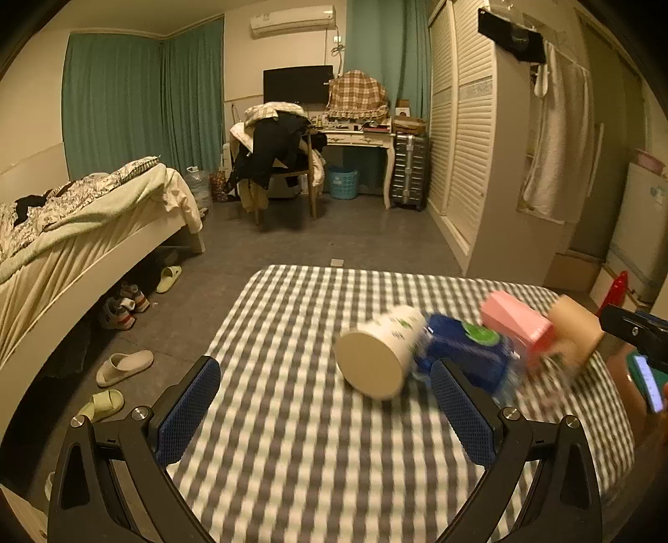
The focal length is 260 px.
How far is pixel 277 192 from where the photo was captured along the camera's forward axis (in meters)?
2.337

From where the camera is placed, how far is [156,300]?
1.142m

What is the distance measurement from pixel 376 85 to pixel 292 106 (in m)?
1.116

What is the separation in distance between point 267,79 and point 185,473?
3.017 m

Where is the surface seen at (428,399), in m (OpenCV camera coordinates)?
(0.100, 0.110, 0.219)

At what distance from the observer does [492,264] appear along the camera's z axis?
1.206 metres

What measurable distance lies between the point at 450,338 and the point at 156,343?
1112mm

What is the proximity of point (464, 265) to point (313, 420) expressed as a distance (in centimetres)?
141.0

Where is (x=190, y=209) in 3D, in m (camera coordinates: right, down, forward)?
(-0.784, -0.444, 1.307)

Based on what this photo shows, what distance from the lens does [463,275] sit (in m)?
1.320

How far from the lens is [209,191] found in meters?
2.425

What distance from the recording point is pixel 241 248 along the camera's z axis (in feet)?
5.332

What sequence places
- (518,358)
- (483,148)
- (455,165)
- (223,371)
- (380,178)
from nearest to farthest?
(518,358) → (223,371) → (483,148) → (455,165) → (380,178)

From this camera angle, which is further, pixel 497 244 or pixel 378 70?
pixel 378 70

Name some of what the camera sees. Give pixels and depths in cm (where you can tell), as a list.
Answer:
- blue cup (464, 347): 19.5 cm
- brown cup (574, 328)
- pink cup (518, 324): 23.0 cm
- white cup (378, 353): 20.2 cm
- checked tabletop (292, 451): 17.9 cm

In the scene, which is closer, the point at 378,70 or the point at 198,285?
the point at 198,285

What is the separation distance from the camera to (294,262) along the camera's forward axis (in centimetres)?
147.1

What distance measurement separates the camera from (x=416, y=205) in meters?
2.200
